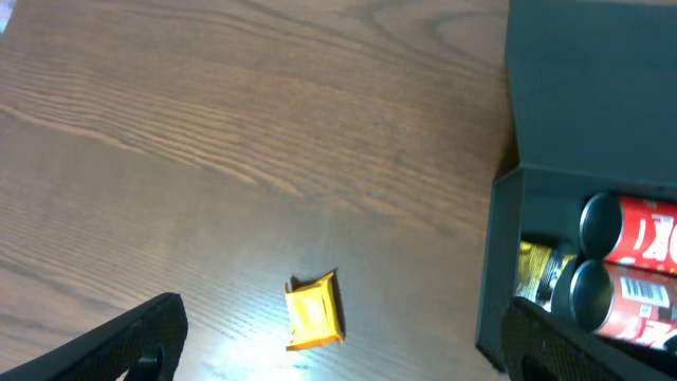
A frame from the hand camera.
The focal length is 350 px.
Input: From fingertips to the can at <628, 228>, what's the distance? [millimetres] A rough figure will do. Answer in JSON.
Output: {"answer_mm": 328}
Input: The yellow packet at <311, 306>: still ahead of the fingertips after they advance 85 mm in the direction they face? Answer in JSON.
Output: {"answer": true}
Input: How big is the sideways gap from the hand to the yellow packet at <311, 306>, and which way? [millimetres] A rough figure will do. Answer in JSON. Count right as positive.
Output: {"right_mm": -31}
